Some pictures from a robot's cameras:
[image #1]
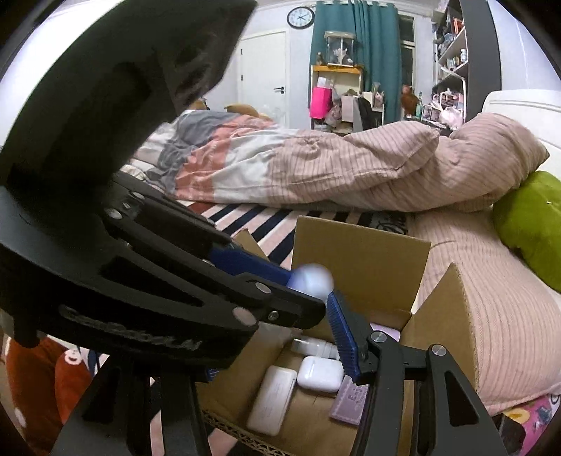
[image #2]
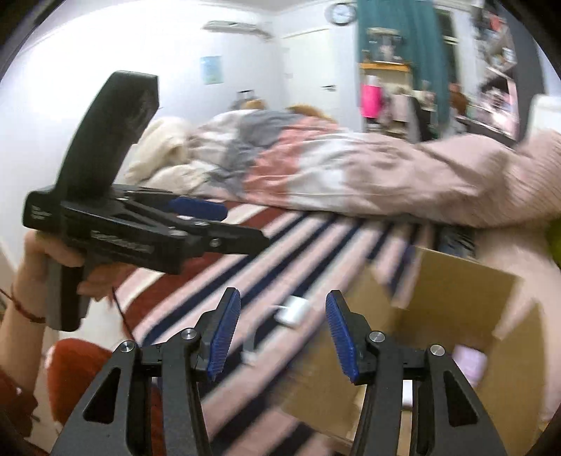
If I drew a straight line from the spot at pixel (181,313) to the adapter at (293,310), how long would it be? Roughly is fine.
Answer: I get 19 centimeters.
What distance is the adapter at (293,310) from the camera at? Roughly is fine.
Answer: 32 centimeters from the camera.
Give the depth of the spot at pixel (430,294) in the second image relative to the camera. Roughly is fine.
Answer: 17 centimeters from the camera.
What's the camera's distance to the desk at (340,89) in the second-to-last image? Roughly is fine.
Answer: 212 centimeters from the camera.
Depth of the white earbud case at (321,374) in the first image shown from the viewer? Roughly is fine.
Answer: Depth: 20 centimeters.
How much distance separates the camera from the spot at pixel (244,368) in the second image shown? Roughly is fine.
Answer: I'd estimate 25 centimeters.
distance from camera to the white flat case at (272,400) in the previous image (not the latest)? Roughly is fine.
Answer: Somewhere near 18 centimeters.
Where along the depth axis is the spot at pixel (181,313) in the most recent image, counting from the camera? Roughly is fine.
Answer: The camera is 33 centimeters from the spot at pixel (181,313) in the most recent image.
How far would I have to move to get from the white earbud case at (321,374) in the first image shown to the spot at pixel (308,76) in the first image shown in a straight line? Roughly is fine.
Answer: roughly 315 centimeters
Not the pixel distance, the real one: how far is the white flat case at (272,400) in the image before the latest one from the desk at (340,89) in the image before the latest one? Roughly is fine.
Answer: approx 289 centimeters
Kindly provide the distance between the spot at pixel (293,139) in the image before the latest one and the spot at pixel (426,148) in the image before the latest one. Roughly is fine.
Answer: approx 38 centimeters
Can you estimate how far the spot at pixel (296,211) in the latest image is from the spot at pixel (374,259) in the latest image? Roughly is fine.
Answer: Roughly 26 centimeters.
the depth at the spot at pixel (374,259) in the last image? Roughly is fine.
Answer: Approximately 40 centimeters.
